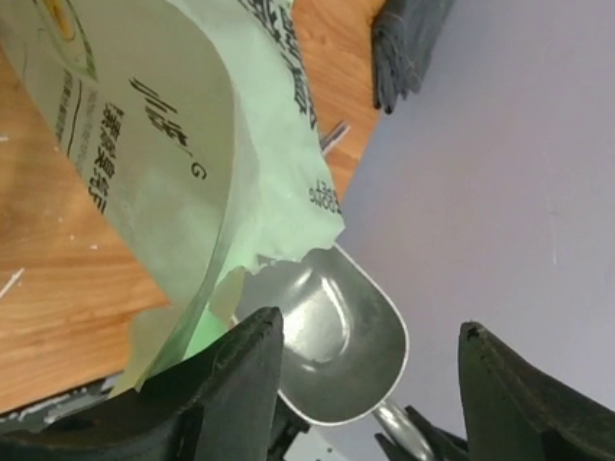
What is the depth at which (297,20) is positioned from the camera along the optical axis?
539mm

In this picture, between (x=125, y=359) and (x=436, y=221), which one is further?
(x=436, y=221)

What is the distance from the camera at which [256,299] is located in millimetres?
308

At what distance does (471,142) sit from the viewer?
2.804 ft

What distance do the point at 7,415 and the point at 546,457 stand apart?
47.8 centimetres

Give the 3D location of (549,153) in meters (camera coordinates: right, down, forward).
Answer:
(0.359, -0.115, 0.811)

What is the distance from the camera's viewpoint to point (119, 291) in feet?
1.640

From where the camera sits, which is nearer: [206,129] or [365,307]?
[206,129]

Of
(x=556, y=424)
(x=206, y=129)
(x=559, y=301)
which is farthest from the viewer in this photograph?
(x=559, y=301)

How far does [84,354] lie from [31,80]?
0.990ft

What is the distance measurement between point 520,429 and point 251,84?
0.157m

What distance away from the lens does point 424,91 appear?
0.880 metres

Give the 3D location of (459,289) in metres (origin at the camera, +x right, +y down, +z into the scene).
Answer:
(0.238, 0.093, 0.865)

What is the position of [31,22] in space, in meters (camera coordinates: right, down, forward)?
(-0.097, -0.073, 0.212)

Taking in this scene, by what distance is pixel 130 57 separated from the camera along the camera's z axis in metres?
0.150

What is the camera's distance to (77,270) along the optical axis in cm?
44.3

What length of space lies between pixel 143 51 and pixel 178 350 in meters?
0.075

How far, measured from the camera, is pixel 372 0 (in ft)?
2.152

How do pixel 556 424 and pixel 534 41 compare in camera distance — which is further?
pixel 534 41

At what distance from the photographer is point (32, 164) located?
365mm

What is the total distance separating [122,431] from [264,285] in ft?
0.778

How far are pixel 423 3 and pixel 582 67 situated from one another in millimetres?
267

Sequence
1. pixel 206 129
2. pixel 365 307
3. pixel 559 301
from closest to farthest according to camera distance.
pixel 206 129, pixel 365 307, pixel 559 301
